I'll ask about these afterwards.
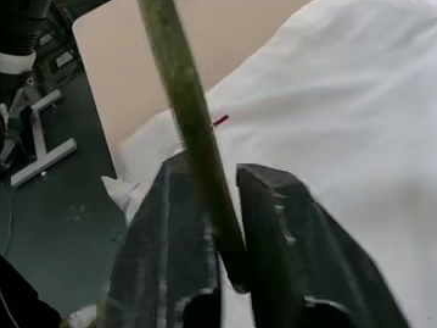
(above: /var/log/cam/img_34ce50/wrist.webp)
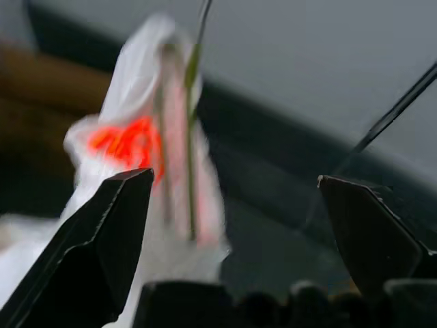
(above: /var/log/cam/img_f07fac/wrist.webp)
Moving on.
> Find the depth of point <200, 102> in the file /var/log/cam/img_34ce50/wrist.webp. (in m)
0.070m.
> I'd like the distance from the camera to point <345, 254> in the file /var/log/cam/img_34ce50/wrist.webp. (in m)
0.068m.
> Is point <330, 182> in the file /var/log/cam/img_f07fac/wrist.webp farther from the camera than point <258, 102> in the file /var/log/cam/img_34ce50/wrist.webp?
No.
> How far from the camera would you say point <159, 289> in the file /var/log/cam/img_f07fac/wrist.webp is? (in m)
0.049m.
